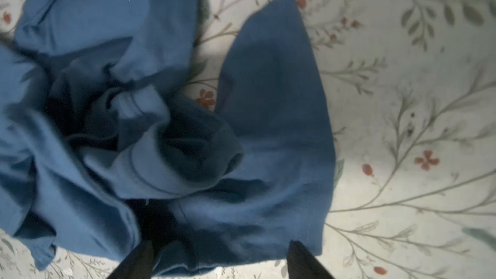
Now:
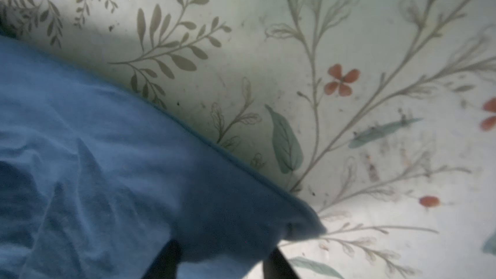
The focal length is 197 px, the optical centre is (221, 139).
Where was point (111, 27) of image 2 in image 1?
out of view
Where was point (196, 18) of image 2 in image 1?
out of view
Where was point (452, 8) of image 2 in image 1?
out of view
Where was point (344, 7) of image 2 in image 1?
out of view
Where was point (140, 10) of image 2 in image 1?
out of view
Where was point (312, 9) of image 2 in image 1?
out of view
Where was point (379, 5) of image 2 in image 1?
out of view
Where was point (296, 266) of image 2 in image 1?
[474, 237]
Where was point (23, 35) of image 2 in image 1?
out of view
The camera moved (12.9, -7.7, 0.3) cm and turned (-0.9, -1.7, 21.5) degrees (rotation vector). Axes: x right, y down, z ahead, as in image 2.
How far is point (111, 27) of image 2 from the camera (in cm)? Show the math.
Match in image 1: out of view, so can't triangulate
Depth ≈ 10.3 cm
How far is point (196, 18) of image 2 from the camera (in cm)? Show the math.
Match in image 1: out of view, so can't triangulate
Depth ≈ 9.4 cm
